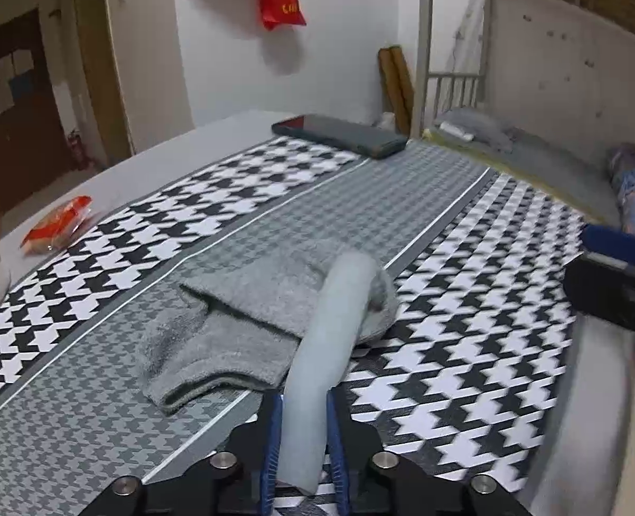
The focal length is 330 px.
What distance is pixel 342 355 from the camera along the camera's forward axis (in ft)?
0.432

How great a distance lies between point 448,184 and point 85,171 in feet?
11.347

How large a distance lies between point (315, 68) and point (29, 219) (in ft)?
5.179

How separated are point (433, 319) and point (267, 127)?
0.373 m

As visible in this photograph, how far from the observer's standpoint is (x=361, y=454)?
7.5 centimetres

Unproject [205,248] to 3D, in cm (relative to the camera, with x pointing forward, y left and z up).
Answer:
(21.7, 7.7, 0.8)

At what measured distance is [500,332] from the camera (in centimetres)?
15.9

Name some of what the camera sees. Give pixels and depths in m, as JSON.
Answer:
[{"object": "houndstooth cloth", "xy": [459, 369], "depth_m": 0.141}, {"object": "pale foam roll", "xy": [327, 353], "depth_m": 0.129}, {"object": "grey sock", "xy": [258, 316], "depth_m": 0.155}]

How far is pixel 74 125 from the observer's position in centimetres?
255.0

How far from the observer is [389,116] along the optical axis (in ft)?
6.528

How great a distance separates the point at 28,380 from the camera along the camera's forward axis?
0.129m

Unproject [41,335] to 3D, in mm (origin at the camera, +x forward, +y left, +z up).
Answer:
(156, 185, -42)

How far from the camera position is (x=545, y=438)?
0.355 ft

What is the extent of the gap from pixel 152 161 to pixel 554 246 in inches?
17.56

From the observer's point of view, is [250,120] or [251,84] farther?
[251,84]

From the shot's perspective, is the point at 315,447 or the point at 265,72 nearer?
the point at 315,447

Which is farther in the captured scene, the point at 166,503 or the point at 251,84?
the point at 251,84

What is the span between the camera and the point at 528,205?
0.918ft
